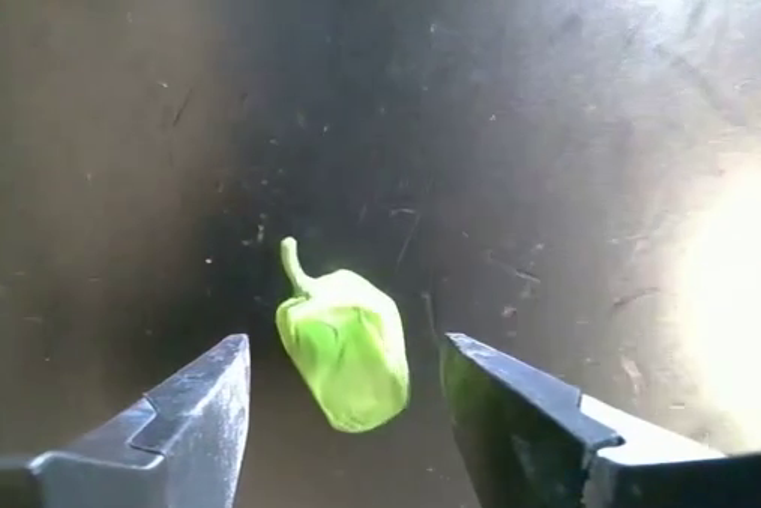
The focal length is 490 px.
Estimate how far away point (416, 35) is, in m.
0.125
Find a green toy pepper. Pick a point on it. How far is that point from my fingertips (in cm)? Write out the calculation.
Where the fingertips would meet: at (356, 355), depth: about 10.9 cm
Green toy pepper: at (338, 317), depth: about 11.1 cm
Forward = object depth - fingertip depth = 11.1 - 10.9 = 0.2 cm
Right of the fingertips: about -0.4 cm
Down from the fingertips: about -0.8 cm
Straight-line distance = sqrt(forward^2 + right^2 + down^2) = sqrt(0.2^2 + (-0.4)^2 + (-0.8)^2) = 0.9 cm
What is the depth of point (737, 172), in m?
0.147
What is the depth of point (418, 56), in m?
0.125
